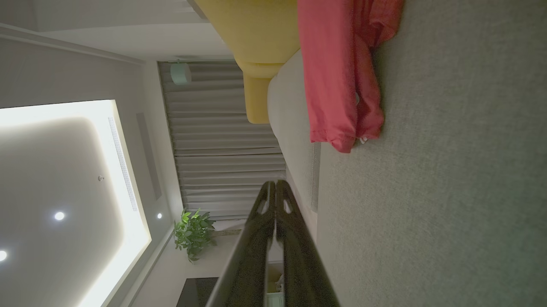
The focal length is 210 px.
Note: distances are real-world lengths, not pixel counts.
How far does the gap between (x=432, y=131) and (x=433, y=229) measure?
64 millimetres

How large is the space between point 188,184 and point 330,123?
4.074m

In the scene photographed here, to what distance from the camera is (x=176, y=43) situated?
6.870ft

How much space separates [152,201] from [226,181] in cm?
126.4

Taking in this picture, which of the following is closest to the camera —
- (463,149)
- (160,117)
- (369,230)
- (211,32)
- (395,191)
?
(463,149)

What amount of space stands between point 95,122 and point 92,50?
0.838 meters

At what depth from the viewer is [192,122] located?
355.2 cm

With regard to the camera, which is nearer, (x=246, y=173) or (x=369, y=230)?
(x=369, y=230)

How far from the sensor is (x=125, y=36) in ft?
5.702

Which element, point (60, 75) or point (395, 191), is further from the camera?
point (60, 75)

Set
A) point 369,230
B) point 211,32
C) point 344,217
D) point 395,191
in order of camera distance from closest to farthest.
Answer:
point 395,191 → point 369,230 → point 344,217 → point 211,32

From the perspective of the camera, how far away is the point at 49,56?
1.776 metres

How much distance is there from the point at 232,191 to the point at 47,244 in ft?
8.381

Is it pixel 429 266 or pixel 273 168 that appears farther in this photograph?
pixel 273 168

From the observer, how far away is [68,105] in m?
1.999

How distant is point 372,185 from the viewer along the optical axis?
0.664 ft

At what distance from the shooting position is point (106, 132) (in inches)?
105.24

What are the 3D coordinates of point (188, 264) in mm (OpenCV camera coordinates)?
(-1305, 1428, 3184)

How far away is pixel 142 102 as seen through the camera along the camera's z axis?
325.5 cm

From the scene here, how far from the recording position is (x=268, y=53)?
1.033 metres

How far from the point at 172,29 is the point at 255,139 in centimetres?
219.9

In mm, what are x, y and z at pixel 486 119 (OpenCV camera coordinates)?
(107, -26, 101)

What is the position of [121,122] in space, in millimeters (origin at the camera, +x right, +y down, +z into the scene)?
(-2029, -639, 2752)
